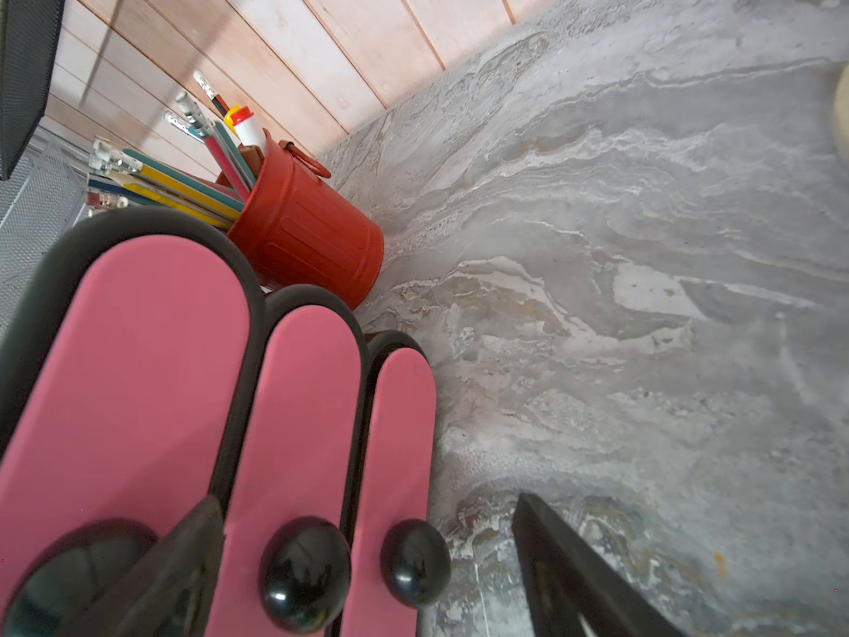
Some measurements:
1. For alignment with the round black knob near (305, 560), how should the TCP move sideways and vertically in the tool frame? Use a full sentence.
Relative to where the gripper currently aims, the round black knob near (305, 560) lies 2.1 cm to the left and 2.6 cm down.
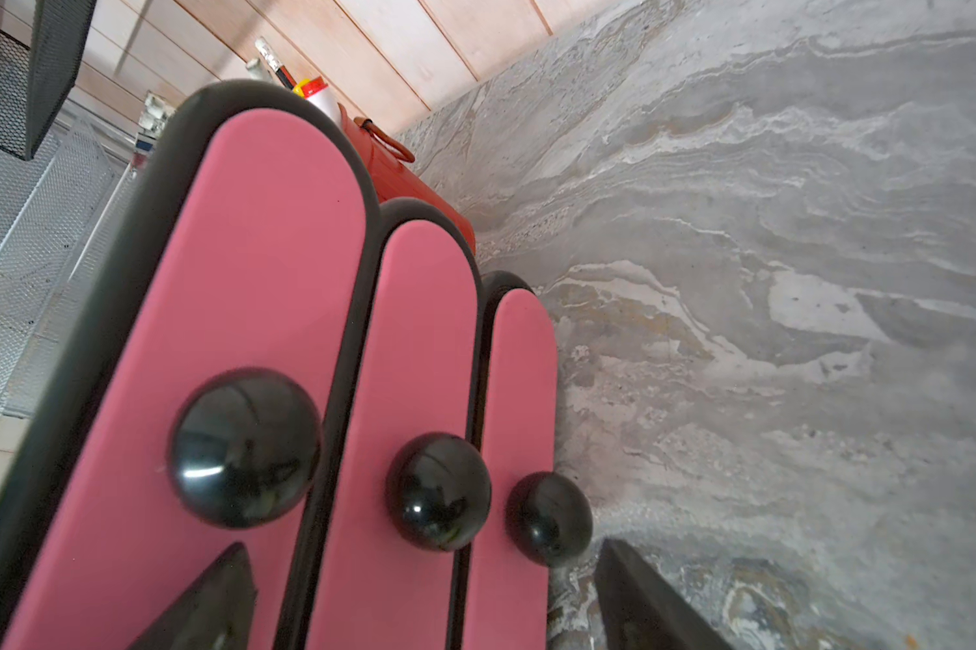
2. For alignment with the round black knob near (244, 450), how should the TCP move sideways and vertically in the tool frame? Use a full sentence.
Relative to where the gripper currently aims, the round black knob near (244, 450) lies 3.4 cm to the left and 3.3 cm up.
